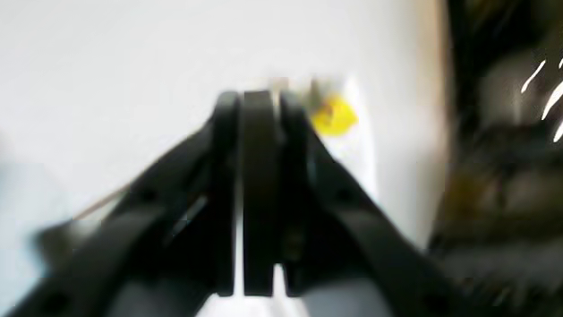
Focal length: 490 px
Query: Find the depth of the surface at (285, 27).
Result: 0.281 meters
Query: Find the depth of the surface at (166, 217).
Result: 0.082 meters
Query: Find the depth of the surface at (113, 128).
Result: 0.155 meters
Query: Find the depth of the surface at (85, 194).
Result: 0.141 meters
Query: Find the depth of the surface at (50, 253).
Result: 0.128 meters
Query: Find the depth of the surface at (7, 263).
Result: 0.117 meters
